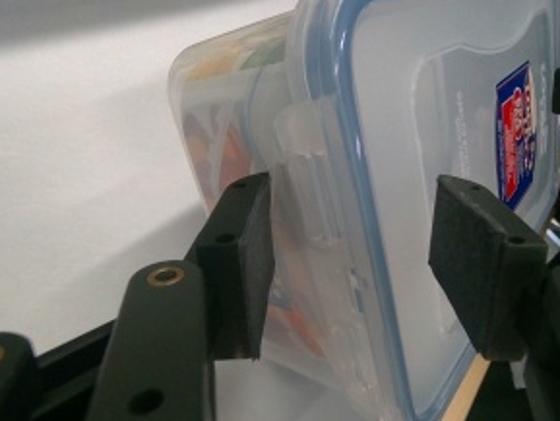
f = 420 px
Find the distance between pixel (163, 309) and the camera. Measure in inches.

2.7 inches

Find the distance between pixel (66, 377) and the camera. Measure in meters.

0.071 meters

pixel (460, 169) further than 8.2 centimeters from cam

yes

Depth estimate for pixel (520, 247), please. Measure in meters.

0.073 meters

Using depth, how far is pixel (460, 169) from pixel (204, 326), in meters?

0.134 meters

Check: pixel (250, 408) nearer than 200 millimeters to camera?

yes

